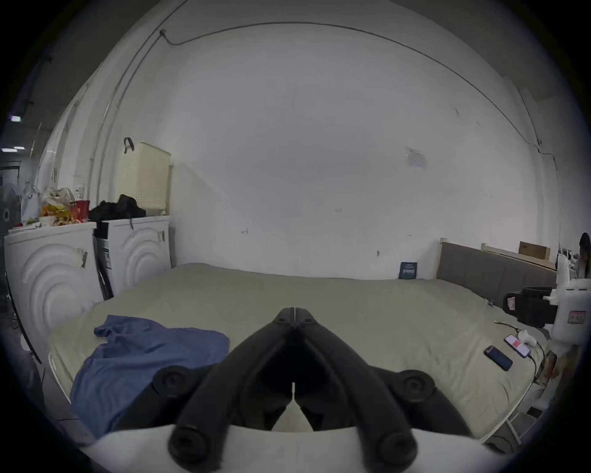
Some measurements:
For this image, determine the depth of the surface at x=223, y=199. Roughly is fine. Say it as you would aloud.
One hundred eighteen centimetres
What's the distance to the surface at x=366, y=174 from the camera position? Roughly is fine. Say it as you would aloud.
One hundred fourteen centimetres
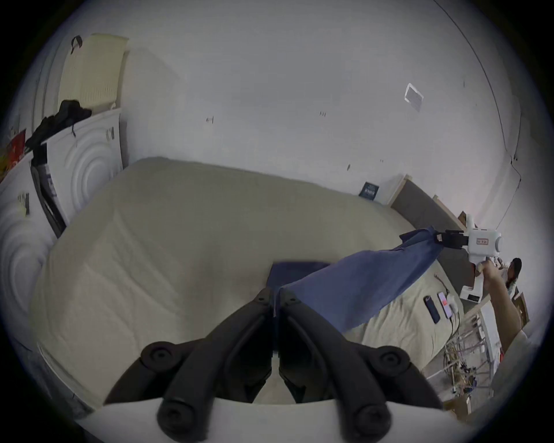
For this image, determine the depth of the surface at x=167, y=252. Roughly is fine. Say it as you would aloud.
Thirty-eight centimetres
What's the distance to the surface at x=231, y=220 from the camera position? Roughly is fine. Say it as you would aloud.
Fifty-six centimetres
